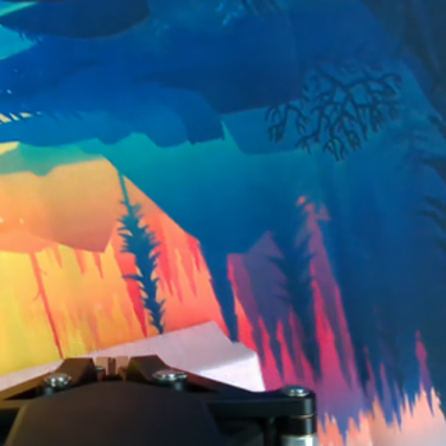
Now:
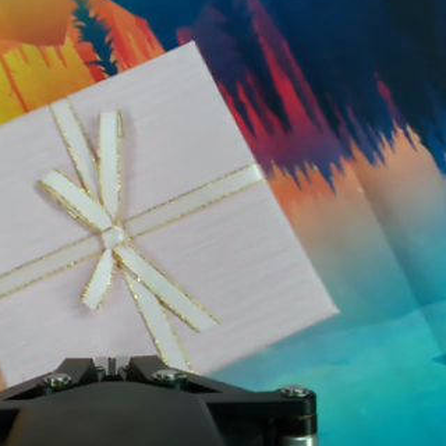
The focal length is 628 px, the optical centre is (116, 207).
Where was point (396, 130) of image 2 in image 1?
[420, 392]
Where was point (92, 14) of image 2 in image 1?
[142, 224]
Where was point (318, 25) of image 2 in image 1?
[376, 276]
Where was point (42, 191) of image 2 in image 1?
out of view
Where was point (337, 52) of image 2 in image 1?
[387, 306]
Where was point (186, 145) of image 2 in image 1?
out of view
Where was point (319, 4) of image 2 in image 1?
[383, 254]
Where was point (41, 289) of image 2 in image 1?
out of view
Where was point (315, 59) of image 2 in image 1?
[363, 310]
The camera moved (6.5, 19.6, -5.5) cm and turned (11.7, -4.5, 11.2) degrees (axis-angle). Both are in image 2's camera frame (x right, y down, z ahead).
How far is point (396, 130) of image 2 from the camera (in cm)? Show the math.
In image 1: (420, 392)
Lens distortion: small
Corrected for the turn = (420, 392) rotated by (-11.7, 4.5, -11.2) degrees = (559, 476)
Shift in y = 476 - 130 = 346 px
Pixels from centre = 476 - 207 = 269 px
Depth = (focal length * move down - pixels from centre * move ahead) / shift = (628 * 19.6 - 269 * (-5.5)) / 346 = (12308.8 - (-1479.5)) / 346 = 13788.3 / 346 = 39.9 cm
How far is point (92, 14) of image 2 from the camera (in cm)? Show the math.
In image 1: (142, 224)
Lens distortion: small
Corrected for the turn = (142, 224) rotated by (-11.7, 4.5, -11.2) degrees = (209, 344)
Shift in y = 344 - 14 = 330 px
Pixels from centre = 344 - 207 = 137 px
Depth = (focal length * move down - pixels from centre * move ahead) / shift = (628 * 19.6 - 137 * (-5.5)) / 330 = (12308.8 - (-753.5)) / 330 = 13062.3 / 330 = 39.6 cm
